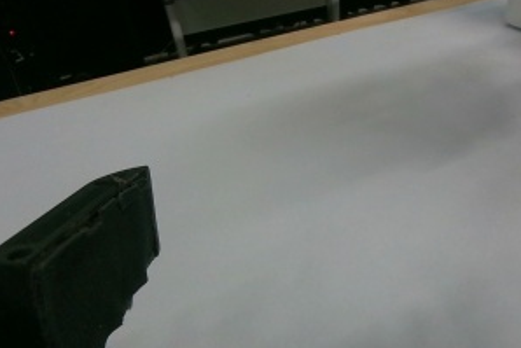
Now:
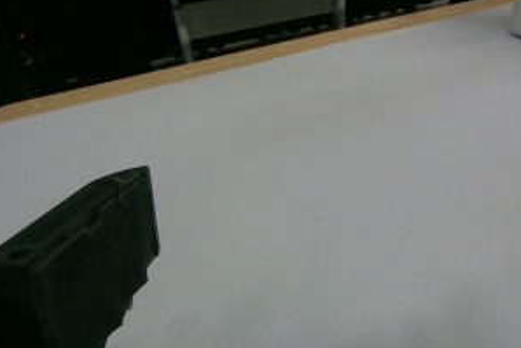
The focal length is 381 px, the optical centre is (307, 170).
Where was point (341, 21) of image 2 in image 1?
[335, 15]
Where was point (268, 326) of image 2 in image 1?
[266, 323]
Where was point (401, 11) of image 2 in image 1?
[395, 4]
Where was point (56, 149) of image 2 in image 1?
[48, 147]
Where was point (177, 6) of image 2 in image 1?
[169, 1]
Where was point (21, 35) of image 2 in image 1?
[12, 32]
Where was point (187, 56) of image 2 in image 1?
[181, 51]
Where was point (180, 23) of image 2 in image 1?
[173, 18]
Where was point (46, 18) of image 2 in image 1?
[36, 14]
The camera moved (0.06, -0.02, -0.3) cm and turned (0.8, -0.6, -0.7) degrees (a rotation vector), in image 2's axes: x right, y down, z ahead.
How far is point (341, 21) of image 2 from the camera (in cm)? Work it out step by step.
Same point in image 1: (335, 15)
Lens distortion: small
Without the rotation = (335, 15) rotated by (-0.8, 0.6, 0.7) degrees = (341, 21)
Disparity in x = 341 - 341 = 0 px, too small to triangulate
Estimated depth ≈ 184.2 cm
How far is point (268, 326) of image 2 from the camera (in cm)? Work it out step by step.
Same point in image 1: (266, 323)
Lens distortion: small
Without the rotation = (266, 323) rotated by (-0.8, 0.6, 0.7) degrees = (268, 329)
Disparity in y = 329 - 326 = 3 px, too small to triangulate
Estimated depth ≈ 17.5 cm
